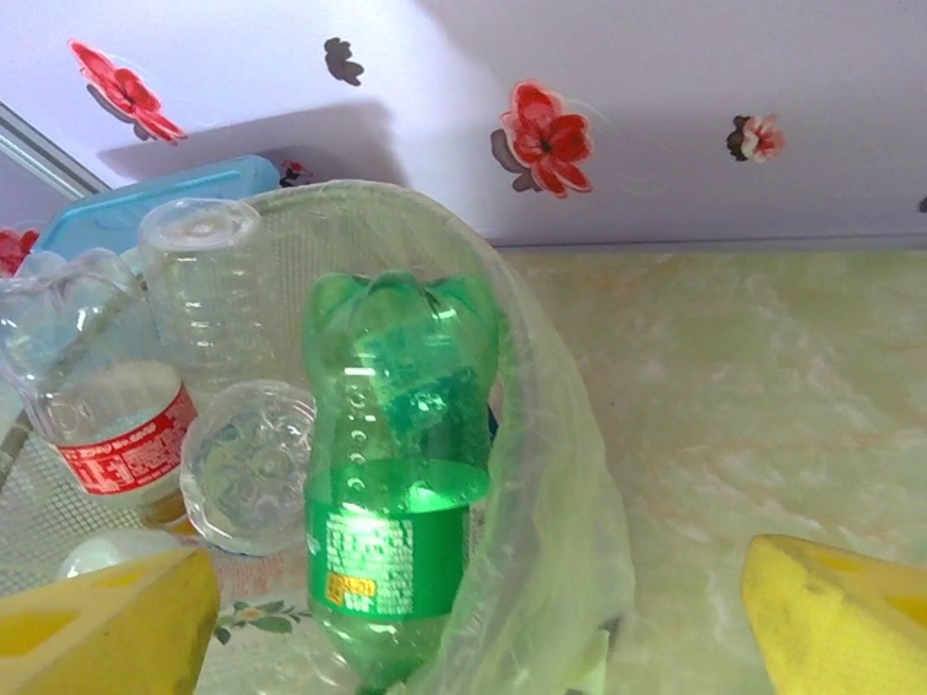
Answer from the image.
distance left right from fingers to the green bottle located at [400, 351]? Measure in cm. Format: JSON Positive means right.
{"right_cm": -2.1}

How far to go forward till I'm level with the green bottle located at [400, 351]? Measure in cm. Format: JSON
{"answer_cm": 7.8}

